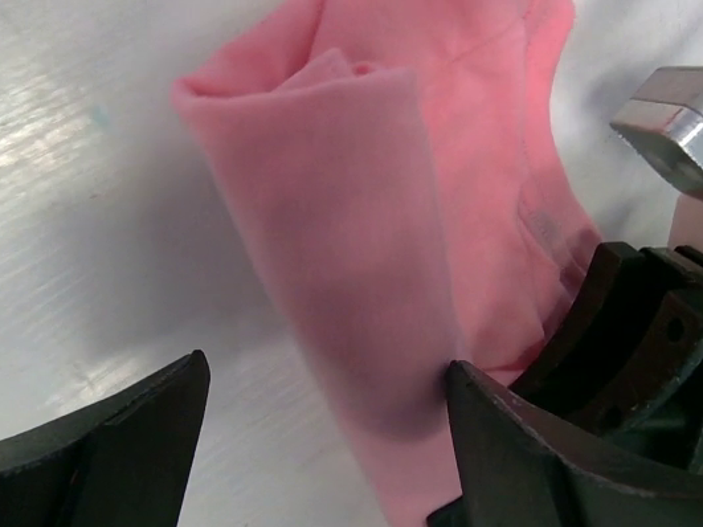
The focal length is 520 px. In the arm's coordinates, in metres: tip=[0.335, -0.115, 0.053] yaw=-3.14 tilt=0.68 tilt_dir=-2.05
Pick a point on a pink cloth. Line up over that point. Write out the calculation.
Pink cloth: pixel (372, 131)
Going straight down, the gripper lands at: (325, 369)
Error right in the image ≈ 0.008 m
Error up in the image ≈ 0.065 m
Image right, in the arm's axes = (cos(yaw), sin(yaw)) = (cos(-3.14), sin(-3.14)) = (-1.000, -0.002)
Image up, in the arm's axes = (-sin(yaw), cos(yaw)) = (0.002, -1.000)
Move = error right × image right + error up × image up = 0.008 × (-1.000, -0.002) + 0.065 × (0.002, -1.000) = (-0.008, -0.065) m
Goal = tip + move = (0.335, -0.115) + (-0.008, -0.065) = (0.327, -0.180) m
Distance to move = √((-0.008)² + (-0.065)²) = 0.065 m
Lined up already (within 0.02 m)? 0.065 ≥ 0.02, so no
